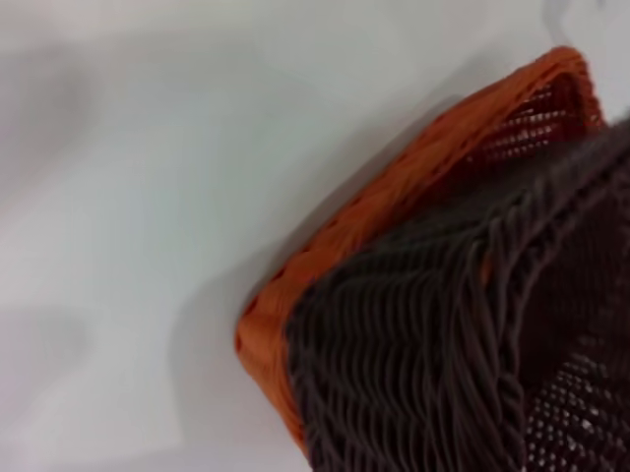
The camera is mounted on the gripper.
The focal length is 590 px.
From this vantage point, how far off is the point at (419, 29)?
Seen from the camera, the point at (419, 29) lies at a depth of 40.2 centimeters.
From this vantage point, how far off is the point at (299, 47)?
Seen from the camera, the point at (299, 47) lies at a depth of 34.0 centimeters.
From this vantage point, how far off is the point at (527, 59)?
Seen from the camera, the point at (527, 59) lies at a depth of 49.2 centimeters.
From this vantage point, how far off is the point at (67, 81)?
Seen from the camera, the point at (67, 81) lies at a depth of 26.1 centimeters.
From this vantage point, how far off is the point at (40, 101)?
Seen from the camera, the point at (40, 101) lies at a depth of 25.5 centimeters.
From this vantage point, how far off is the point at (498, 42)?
Seen from the camera, the point at (498, 42) lies at a depth of 46.3 centimeters.
